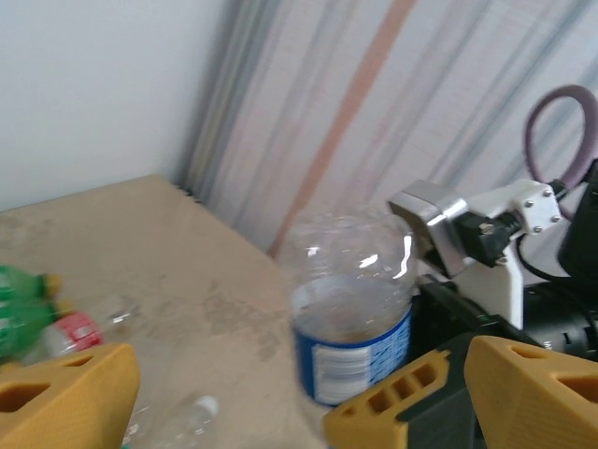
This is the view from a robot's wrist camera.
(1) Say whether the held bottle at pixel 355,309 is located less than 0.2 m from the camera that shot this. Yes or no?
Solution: Yes
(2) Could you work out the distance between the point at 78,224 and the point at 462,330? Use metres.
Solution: 0.639 m
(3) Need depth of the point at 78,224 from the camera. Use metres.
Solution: 0.624 m
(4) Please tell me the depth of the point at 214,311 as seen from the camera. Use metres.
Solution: 0.596 m
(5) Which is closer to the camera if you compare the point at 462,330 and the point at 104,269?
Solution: The point at 462,330
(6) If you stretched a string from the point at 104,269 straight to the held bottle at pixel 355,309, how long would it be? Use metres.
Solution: 0.528 m
